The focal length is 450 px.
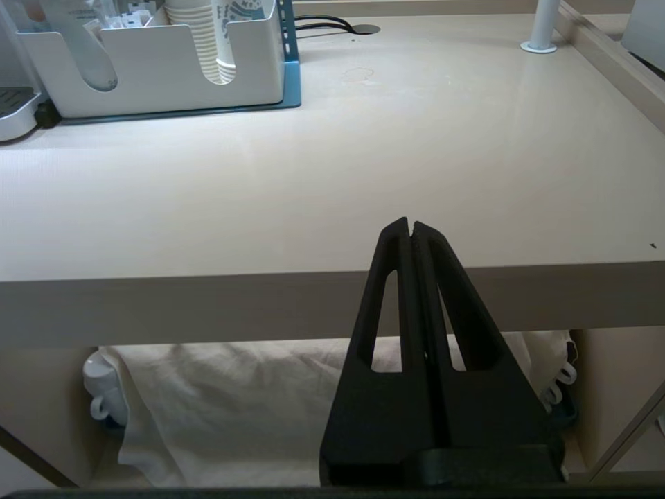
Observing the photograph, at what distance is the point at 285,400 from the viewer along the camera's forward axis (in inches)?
27.66

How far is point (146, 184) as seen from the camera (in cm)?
47.4

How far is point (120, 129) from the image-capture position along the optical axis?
0.56m

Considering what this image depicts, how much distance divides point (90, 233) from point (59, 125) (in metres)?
0.24

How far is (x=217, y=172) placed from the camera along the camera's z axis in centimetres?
48.3

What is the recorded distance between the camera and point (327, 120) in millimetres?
554

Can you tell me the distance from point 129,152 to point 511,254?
0.42m

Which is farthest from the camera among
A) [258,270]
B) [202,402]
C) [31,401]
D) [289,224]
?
[202,402]

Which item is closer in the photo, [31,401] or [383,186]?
[383,186]

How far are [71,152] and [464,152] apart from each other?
0.44 m

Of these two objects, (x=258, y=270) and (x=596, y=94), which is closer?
(x=258, y=270)

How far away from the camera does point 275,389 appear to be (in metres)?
0.70

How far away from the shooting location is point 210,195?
45.2 centimetres

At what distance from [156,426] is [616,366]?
70.0 centimetres

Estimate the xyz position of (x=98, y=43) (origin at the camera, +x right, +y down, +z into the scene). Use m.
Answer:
(-0.259, -0.230, 0.528)

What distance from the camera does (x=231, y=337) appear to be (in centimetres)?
42.6

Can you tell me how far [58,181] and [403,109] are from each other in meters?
0.39

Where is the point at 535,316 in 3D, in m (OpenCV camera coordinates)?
(0.184, 0.061, 0.394)

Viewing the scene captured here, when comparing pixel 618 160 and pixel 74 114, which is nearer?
pixel 618 160

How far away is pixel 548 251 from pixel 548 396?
0.46 metres

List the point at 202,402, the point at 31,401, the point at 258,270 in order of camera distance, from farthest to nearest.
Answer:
the point at 202,402 → the point at 31,401 → the point at 258,270

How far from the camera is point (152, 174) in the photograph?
48.6 centimetres

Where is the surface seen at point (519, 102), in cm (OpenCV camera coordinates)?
(24.0, -19.0, 56.4)
